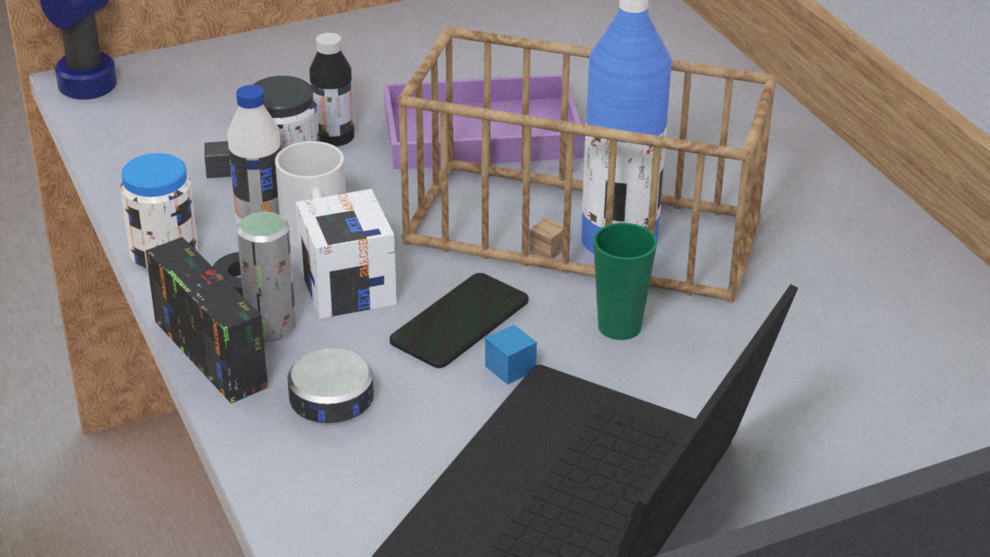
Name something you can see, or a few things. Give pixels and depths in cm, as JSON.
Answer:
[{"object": "block", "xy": [217, 160], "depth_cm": 206.3}]

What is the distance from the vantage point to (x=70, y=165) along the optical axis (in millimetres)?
2103

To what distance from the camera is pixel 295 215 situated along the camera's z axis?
193.8 cm

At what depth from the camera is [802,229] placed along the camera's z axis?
1.999 metres

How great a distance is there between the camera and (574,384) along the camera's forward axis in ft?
5.749

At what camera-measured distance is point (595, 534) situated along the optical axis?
5.181ft

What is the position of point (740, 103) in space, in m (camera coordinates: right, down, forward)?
(0.316, -0.225, 2.229)

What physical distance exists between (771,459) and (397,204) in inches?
22.96

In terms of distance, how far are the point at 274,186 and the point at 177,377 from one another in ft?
0.934

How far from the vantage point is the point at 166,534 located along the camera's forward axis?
8.104 feet

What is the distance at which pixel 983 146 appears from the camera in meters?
1.900

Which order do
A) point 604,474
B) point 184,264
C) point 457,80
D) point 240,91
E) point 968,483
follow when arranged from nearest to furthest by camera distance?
point 968,483 → point 604,474 → point 184,264 → point 240,91 → point 457,80

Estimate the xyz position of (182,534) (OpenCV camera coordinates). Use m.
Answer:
(-0.445, 0.365, 2.470)

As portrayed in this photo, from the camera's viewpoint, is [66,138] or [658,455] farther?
[66,138]

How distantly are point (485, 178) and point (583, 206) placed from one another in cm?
13.2

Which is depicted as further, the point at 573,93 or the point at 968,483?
the point at 573,93

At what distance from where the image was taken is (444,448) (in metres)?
1.690

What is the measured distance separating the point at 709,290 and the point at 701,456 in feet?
1.304
